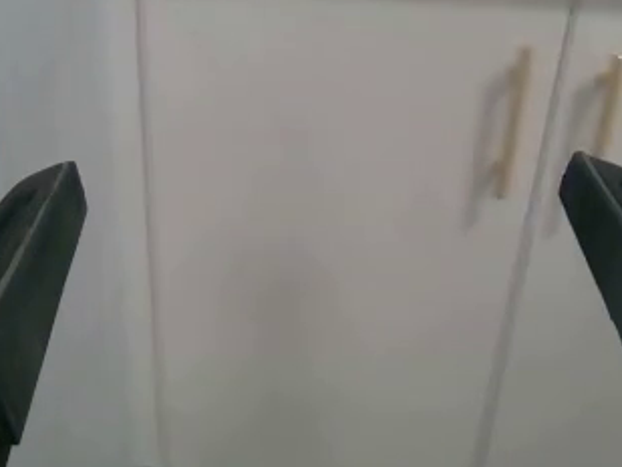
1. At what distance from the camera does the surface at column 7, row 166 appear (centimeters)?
About 48.5 centimeters from the camera.
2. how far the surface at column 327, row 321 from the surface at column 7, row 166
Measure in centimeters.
It's about 40.1 centimeters.
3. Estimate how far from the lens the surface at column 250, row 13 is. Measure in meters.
Estimated at 0.607 meters.
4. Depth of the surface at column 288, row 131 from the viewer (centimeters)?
65.7 centimeters.
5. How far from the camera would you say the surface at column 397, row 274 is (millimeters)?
Around 723 millimeters.
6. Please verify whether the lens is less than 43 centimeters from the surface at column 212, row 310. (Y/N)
N
